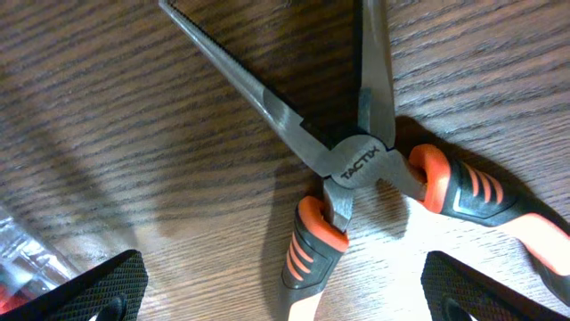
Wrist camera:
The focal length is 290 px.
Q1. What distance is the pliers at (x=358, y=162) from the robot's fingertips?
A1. 4 centimeters

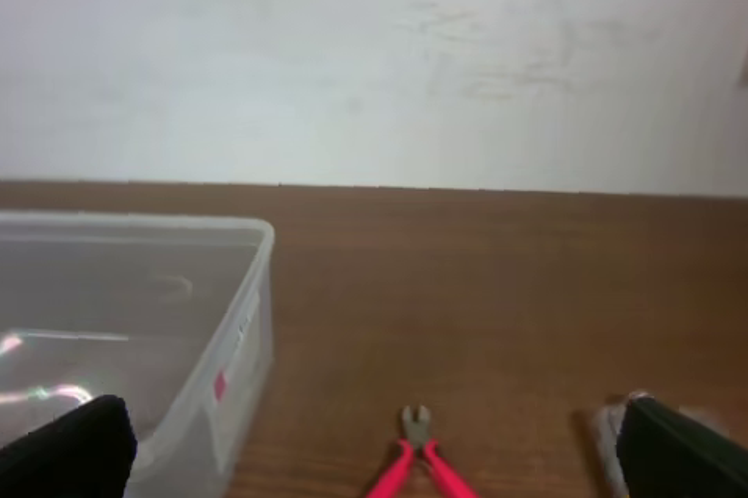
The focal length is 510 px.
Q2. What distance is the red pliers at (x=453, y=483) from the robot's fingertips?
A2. 20 centimeters

